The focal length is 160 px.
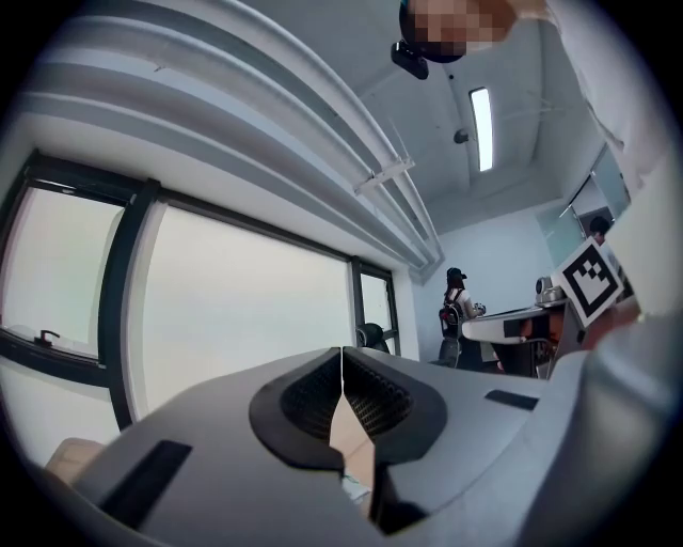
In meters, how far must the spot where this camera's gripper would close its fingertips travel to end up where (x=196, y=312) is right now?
0.90

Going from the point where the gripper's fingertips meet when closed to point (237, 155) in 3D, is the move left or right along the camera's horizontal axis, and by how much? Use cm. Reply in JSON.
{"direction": "left", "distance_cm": 51.2}

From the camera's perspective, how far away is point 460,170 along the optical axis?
7.378 ft

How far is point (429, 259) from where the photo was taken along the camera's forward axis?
2.75 metres

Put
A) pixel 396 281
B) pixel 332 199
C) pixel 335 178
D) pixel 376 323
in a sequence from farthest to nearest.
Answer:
1. pixel 396 281
2. pixel 376 323
3. pixel 332 199
4. pixel 335 178

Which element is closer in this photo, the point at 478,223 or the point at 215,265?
the point at 215,265

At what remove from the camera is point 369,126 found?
610 mm

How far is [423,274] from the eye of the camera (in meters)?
3.12

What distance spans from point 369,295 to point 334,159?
1.49 m

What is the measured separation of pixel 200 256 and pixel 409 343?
242.7 centimetres

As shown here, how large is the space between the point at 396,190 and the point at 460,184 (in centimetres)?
140.3

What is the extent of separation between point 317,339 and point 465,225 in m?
3.47

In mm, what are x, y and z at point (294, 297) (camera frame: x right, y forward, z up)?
(-338, 1116, -184)

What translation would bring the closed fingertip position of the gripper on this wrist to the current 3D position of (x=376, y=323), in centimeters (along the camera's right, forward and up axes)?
(41.7, 178.8, -57.6)

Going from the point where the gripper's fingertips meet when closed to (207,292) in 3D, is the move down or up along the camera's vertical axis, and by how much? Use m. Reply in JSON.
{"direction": "down", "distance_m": 0.053}

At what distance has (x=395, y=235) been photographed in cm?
181.0

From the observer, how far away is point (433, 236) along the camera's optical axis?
1879 millimetres

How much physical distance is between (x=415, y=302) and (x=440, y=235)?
5.702 feet

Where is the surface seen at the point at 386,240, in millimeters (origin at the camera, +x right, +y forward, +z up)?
(530, 1825, 361)

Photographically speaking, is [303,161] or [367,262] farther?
[367,262]

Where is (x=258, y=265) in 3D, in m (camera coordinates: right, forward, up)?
(-0.524, 0.958, 0.040)

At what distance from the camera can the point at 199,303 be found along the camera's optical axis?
0.65m

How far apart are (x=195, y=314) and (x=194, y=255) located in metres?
0.30

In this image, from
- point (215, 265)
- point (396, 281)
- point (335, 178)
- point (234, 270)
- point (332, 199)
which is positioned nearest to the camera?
point (215, 265)

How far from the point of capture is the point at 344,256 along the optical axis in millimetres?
1616

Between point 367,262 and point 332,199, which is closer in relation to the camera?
point 332,199

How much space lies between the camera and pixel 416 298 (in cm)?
243.4
